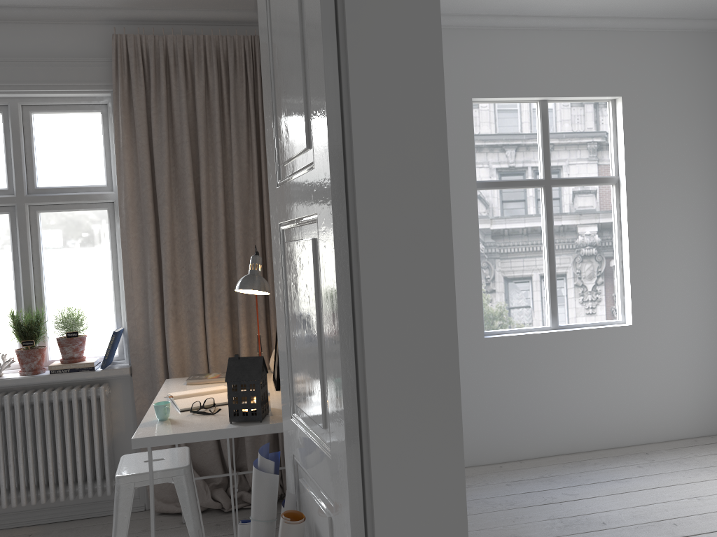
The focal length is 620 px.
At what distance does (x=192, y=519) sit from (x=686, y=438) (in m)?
3.31

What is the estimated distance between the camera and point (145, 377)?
3.44m

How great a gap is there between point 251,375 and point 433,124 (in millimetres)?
1270

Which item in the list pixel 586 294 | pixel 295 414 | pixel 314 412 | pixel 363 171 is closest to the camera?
pixel 363 171

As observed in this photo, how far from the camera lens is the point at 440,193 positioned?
1.45 m

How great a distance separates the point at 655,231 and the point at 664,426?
130cm

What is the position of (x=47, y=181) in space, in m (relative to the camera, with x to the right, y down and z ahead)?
(-1.76, -0.48, 3.51)

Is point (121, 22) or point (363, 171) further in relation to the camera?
point (121, 22)

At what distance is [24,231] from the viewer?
11.3 feet

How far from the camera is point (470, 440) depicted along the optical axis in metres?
3.89

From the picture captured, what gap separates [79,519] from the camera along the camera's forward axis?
3.42 metres

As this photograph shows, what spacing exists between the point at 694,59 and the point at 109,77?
12.2 ft

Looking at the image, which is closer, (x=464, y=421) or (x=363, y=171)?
(x=363, y=171)

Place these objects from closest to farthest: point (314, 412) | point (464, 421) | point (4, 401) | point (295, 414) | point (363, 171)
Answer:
point (363, 171)
point (314, 412)
point (295, 414)
point (4, 401)
point (464, 421)

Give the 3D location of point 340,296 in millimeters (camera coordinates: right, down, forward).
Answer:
(-41, 68, 1412)

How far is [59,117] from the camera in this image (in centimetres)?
352

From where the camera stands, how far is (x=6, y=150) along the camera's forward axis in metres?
3.45

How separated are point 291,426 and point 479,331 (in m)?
2.19

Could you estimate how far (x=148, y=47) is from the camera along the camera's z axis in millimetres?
3416

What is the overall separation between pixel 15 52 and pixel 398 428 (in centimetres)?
314

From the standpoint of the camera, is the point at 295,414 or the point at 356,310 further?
the point at 295,414

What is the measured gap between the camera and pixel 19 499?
3314mm

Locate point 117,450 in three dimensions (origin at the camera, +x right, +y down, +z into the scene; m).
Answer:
(-1.36, 1.04, 3.49)
